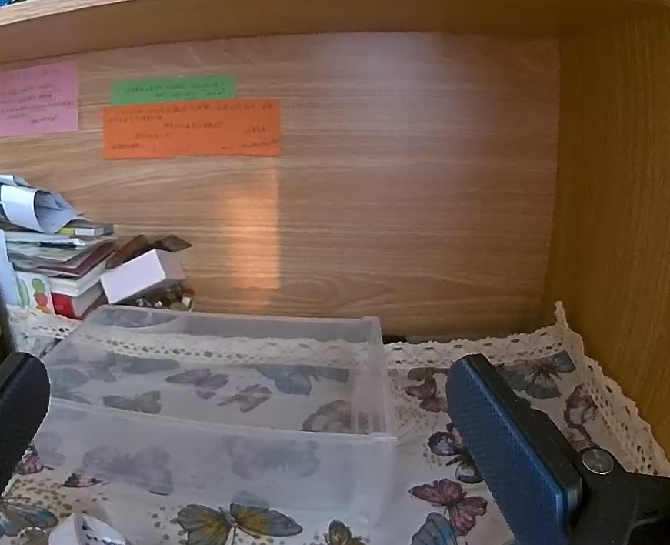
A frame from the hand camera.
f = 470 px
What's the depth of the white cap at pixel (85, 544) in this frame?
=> approximately 196 millimetres
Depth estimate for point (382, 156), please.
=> approximately 490 millimetres
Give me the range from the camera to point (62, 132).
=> approximately 472 millimetres
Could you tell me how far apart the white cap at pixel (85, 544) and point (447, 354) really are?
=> approximately 376 millimetres
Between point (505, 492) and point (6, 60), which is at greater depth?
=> point (6, 60)
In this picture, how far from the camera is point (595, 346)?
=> approximately 399 millimetres
